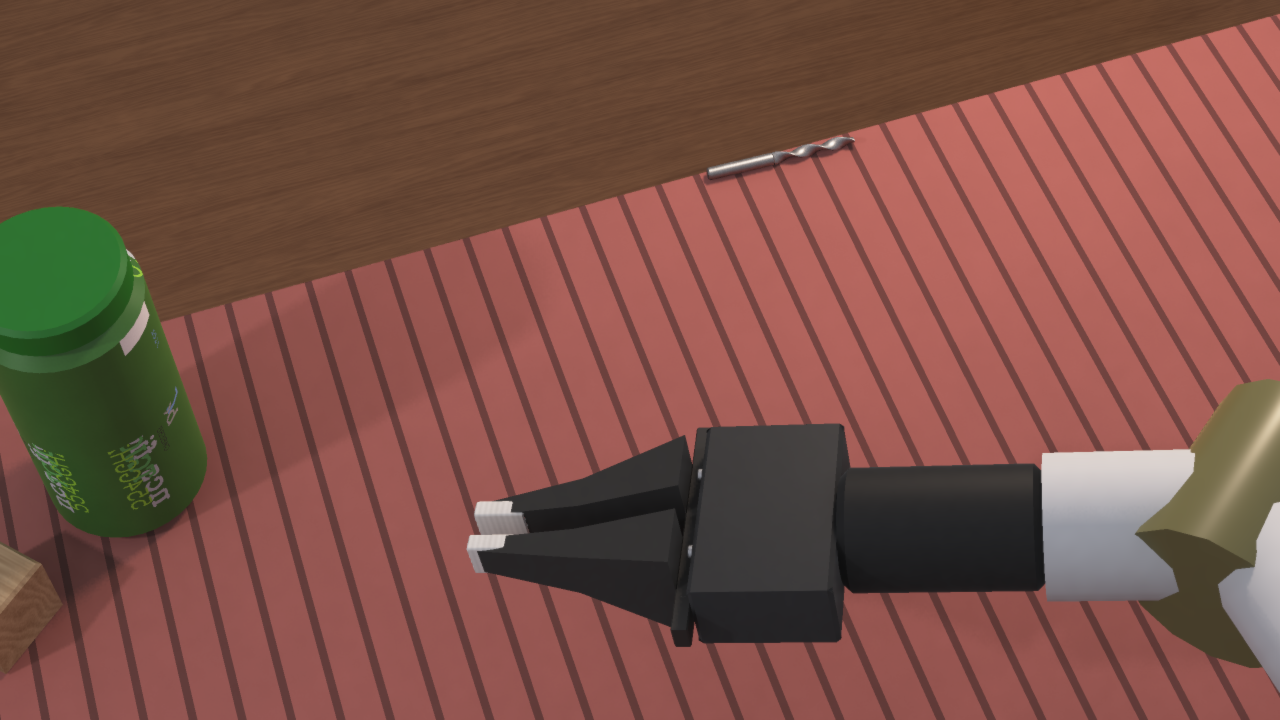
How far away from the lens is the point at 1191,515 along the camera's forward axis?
2.267ft

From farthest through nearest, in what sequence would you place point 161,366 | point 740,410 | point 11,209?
1. point 11,209
2. point 740,410
3. point 161,366

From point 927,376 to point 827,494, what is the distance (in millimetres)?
210

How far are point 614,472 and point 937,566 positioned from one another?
0.12 m

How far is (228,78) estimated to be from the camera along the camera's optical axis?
6.914ft

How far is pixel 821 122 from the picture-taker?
2050mm

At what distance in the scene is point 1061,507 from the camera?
2.332ft

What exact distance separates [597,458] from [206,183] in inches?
47.02

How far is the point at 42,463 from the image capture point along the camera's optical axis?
865 mm

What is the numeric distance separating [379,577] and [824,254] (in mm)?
251

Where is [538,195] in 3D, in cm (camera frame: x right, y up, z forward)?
(-9.4, 15.2, 201.0)

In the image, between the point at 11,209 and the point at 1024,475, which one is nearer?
the point at 1024,475

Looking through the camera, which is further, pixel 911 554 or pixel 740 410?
pixel 740 410

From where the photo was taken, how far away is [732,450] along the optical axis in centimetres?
76.4

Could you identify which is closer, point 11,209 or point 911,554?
point 911,554

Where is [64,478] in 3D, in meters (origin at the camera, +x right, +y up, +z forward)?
(-0.230, -0.047, 0.866)

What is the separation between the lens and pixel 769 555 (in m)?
0.73

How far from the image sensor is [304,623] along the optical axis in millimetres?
881

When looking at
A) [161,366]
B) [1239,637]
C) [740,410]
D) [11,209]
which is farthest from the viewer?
[11,209]

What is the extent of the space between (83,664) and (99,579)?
0.128ft

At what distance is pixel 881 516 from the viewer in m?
0.73

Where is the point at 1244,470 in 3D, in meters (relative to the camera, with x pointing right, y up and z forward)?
(0.194, -0.035, 0.696)

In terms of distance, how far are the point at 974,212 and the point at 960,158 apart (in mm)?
32
